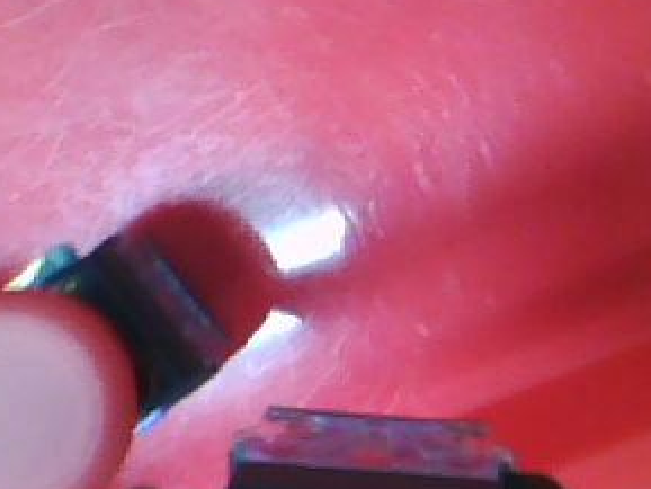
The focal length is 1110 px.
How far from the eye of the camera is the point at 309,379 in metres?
0.25

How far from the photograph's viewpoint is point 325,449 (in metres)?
0.12

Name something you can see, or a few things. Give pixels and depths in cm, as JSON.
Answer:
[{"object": "red tray", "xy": [404, 25], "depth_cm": 24.4}]

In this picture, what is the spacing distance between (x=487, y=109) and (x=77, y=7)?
0.09m

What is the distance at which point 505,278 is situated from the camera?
24.6 centimetres

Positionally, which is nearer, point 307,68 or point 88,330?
point 88,330

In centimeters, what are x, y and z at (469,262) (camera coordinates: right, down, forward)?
(3.2, 0.4, 24.7)

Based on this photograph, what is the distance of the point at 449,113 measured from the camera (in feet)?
0.80

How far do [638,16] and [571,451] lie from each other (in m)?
0.09

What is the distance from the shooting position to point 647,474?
8.63 inches

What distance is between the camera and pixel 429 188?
0.25m

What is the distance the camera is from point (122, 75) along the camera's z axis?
250 millimetres

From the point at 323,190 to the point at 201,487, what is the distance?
7.5 centimetres

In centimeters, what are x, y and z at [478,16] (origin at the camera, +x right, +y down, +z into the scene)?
(3.3, -4.9, 24.2)

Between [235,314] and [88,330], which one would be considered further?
[235,314]

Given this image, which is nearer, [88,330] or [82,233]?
[88,330]

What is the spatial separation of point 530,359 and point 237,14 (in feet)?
0.33

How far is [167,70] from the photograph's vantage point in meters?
0.25
